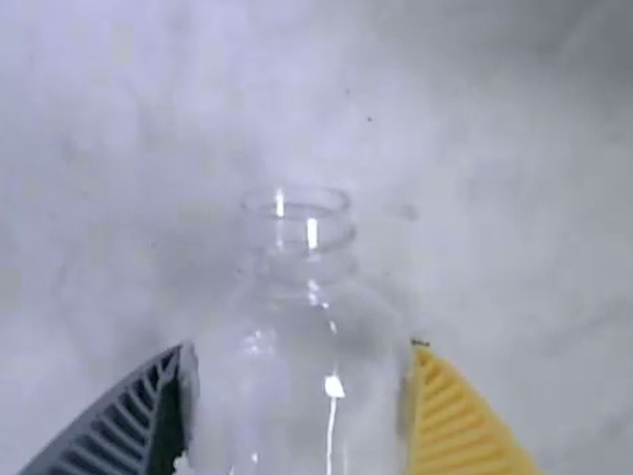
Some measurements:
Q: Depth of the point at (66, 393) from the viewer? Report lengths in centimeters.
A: 13.7 centimeters
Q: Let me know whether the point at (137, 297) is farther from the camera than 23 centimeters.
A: no
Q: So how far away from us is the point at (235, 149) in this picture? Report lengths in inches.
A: 4.9 inches
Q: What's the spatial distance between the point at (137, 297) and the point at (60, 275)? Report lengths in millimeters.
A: 17 millimeters
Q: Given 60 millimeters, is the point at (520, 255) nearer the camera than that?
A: no
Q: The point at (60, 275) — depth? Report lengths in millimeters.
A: 131 millimeters
